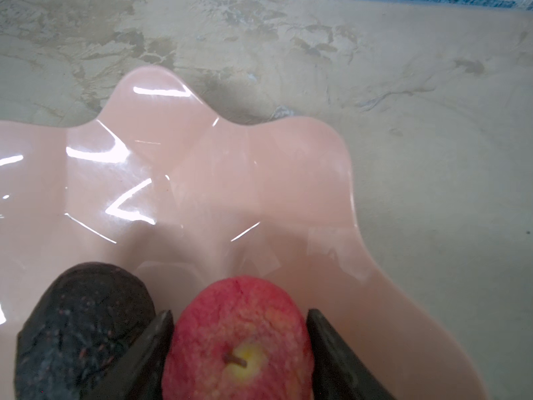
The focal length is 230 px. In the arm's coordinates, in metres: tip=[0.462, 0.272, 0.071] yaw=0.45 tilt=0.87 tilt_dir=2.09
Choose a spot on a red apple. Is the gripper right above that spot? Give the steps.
Red apple: pixel (239, 342)
Where the gripper would land: (237, 326)
Gap right in the image ≈ 0.002 m
Gap up in the image ≈ -0.002 m
Image right, in the arm's axes = (cos(yaw), sin(yaw)) = (cos(0.45), sin(0.45)) = (0.900, 0.435)
Image up, in the arm's axes = (-sin(yaw), cos(yaw)) = (-0.435, 0.900)
Move = gap right · image right + gap up · image up = 0.002 · (0.900, 0.435) + (-0.002) · (-0.435, 0.900) = (0.003, -0.001) m
Goal = tip + move = (0.462, 0.272) + (0.003, -0.001) = (0.465, 0.271) m
Distance to move = √(0.003² + (-0.001)²) = 0.003 m
Lined up (within 0.02 m)? 0.003 < 0.02, so yes
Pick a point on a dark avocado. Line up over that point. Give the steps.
Dark avocado: pixel (83, 329)
Where the gripper would land: (237, 326)
Gap right in the image ≈ -0.060 m
Gap up in the image ≈ -0.001 m
Image right, in the arm's axes = (cos(yaw), sin(yaw)) = (cos(0.45), sin(0.45)) = (0.900, 0.435)
Image up, in the arm's axes = (-sin(yaw), cos(yaw)) = (-0.435, 0.900)
Move = gap right · image right + gap up · image up = -0.060 · (0.900, 0.435) + (-0.001) · (-0.435, 0.900) = (-0.054, -0.027) m
Goal = tip + move = (0.462, 0.272) + (-0.054, -0.027) = (0.408, 0.245) m
Distance to move = √((-0.054)² + (-0.027)²) = 0.060 m
Lined up before the move (within 0.02 m)? 0.060 ≥ 0.02, so no
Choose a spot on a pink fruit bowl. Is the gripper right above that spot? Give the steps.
Pink fruit bowl: pixel (166, 156)
Where the gripper would land: (237, 326)
Gap right in the image ≈ -0.045 m
Gap up in the image ≈ 0.086 m
Image right, in the arm's axes = (cos(yaw), sin(yaw)) = (cos(0.45), sin(0.45)) = (0.900, 0.435)
Image up, in the arm's axes = (-sin(yaw), cos(yaw)) = (-0.435, 0.900)
Move = gap right · image right + gap up · image up = -0.045 · (0.900, 0.435) + 0.086 · (-0.435, 0.900) = (-0.078, 0.058) m
Goal = tip + move = (0.462, 0.272) + (-0.078, 0.058) = (0.384, 0.330) m
Distance to move = √((-0.078)² + 0.058²) = 0.097 m
Lined up (within 0.02 m)? 0.097 ≥ 0.02, so no
